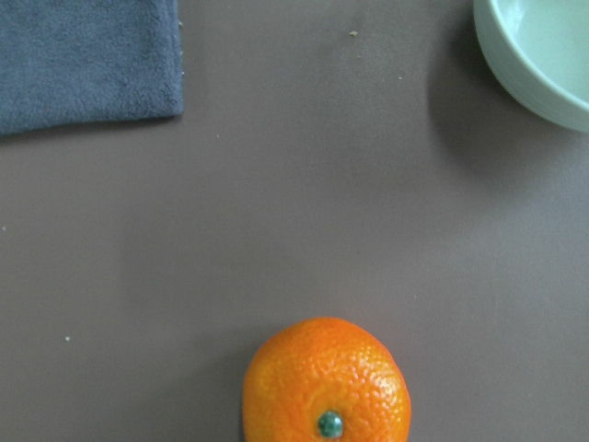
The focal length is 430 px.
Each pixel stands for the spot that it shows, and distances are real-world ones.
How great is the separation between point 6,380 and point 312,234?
0.176 meters

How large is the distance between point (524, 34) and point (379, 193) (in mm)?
115

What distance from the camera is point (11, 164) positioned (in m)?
0.233

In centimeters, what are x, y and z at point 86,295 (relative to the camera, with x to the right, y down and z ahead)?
(-10.9, 4.0, 22.3)

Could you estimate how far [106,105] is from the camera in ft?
0.729

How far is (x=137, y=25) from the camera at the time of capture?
228mm

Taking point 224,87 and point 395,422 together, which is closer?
point 395,422

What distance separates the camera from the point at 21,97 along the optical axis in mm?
223

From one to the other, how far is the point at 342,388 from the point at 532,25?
0.210 m

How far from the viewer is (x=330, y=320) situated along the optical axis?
0.186 meters

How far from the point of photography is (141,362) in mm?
218

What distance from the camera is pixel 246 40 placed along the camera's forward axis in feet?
0.777

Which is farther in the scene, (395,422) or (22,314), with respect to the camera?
(22,314)

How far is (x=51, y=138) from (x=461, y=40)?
0.757ft

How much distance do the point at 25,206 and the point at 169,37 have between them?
0.394 ft

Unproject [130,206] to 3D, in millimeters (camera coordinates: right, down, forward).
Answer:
(-89, -7, 228)

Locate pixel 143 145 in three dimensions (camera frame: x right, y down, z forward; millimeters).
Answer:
(-83, -40, 232)

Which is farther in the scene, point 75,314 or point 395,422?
point 75,314

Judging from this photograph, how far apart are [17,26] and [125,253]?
5.50 inches

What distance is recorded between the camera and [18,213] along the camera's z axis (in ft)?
0.753

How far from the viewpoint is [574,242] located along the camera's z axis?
0.714 ft
